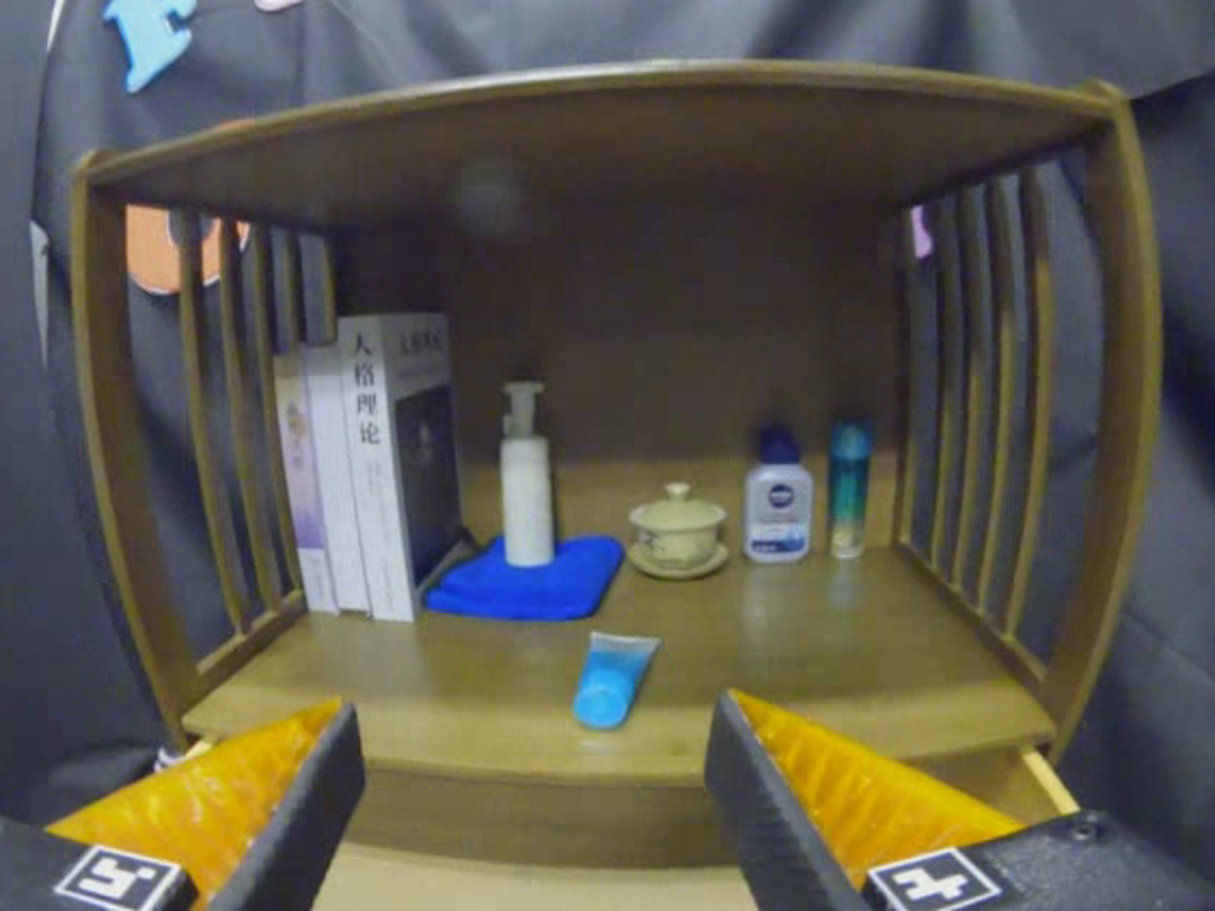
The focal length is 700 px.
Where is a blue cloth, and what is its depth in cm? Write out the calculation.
Location: (555, 592)
Endpoints: (441, 577), (613, 577)
Size in pixels = 613 - 441 = 172 px
Physical size: about 13.8 cm
Distance from the camera = focal length * physical size / size in pixels = 700 * 13.8 / 172 = 56.2 cm
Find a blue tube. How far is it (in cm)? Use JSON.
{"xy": [611, 672], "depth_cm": 38.1}
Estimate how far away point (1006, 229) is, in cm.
37.4
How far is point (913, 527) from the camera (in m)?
0.564
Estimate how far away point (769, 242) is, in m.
0.565
